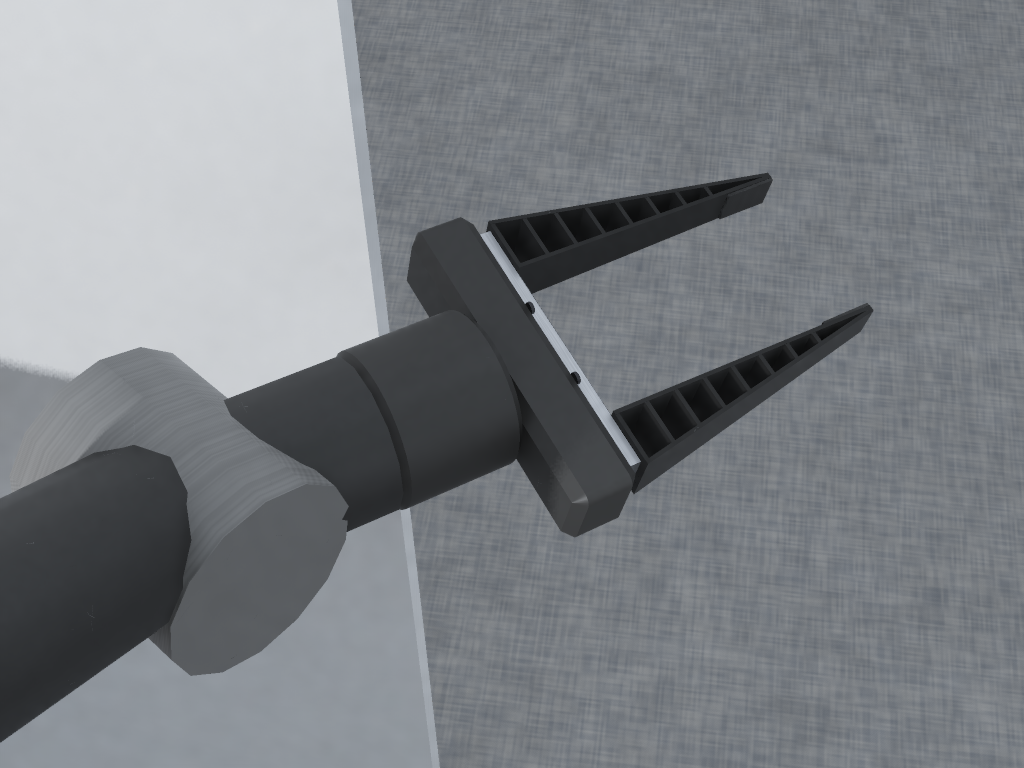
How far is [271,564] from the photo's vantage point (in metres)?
0.503

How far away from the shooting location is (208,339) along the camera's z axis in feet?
2.499

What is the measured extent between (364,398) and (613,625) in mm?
1076

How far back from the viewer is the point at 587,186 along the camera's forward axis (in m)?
1.941

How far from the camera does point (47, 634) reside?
0.408 metres

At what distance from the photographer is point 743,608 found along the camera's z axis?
156.9 cm

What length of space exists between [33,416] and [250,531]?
40.2 cm

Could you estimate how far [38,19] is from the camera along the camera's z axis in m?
0.609

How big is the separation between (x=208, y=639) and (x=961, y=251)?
153.4cm

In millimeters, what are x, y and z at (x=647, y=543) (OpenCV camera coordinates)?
(144, 169, 1618)

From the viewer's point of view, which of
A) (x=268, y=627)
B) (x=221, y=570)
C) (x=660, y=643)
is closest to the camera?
(x=221, y=570)

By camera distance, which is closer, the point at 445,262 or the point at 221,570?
the point at 221,570

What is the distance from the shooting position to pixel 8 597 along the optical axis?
401 millimetres

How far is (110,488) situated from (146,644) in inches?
24.36

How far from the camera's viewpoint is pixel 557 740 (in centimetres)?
148.3

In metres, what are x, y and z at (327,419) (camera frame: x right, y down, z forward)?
(-0.062, 0.012, 0.516)

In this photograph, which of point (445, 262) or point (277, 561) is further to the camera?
point (445, 262)

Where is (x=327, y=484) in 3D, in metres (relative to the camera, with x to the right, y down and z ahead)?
(-0.061, 0.033, 0.504)

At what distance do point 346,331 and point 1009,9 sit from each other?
168.3 cm

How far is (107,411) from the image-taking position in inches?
19.72

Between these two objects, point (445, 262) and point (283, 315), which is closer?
point (445, 262)

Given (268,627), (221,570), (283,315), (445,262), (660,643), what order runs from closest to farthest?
(221,570)
(268,627)
(445,262)
(283,315)
(660,643)

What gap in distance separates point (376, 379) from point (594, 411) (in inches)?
3.25
